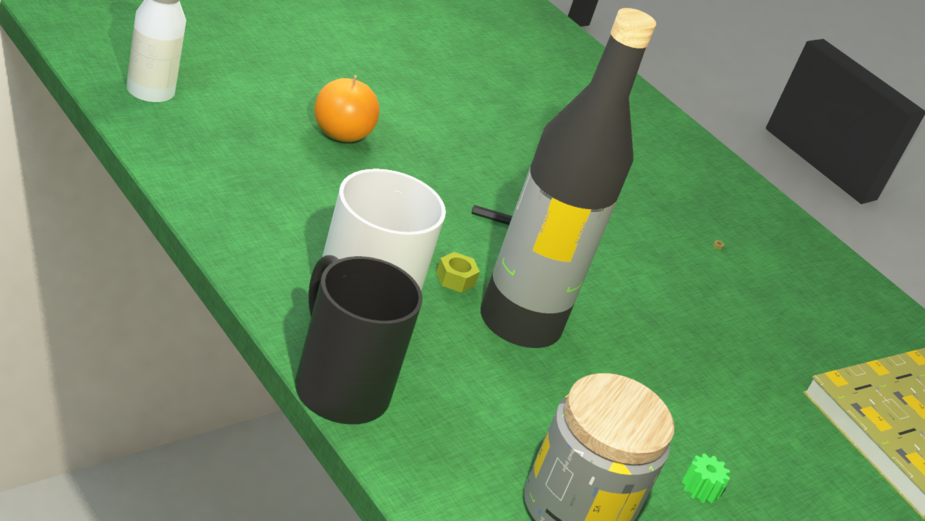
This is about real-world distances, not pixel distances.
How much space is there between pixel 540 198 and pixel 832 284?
1.431 feet

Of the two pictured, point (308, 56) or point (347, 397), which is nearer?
point (347, 397)

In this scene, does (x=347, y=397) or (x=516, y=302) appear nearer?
(x=347, y=397)

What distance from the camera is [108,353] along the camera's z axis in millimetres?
1758

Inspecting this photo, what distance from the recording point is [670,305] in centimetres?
121.9

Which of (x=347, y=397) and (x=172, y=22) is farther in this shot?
(x=172, y=22)

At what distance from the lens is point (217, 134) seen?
1.243m

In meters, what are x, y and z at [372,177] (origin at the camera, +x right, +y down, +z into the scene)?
(-0.075, -0.069, 1.071)

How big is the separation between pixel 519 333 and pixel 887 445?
0.329 m

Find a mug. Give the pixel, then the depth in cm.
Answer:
(352, 345), 93.4 cm

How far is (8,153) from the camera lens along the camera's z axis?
1458 millimetres

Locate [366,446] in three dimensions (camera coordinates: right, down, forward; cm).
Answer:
(-7.2, 13.9, 96.7)

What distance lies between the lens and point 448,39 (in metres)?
1.529

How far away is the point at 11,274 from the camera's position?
61.83 inches

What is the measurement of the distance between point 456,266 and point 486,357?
112mm

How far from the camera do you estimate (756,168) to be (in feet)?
10.361

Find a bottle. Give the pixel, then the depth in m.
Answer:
(568,197), 1.020 m

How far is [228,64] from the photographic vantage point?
53.14 inches

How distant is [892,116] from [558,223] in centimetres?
223.1
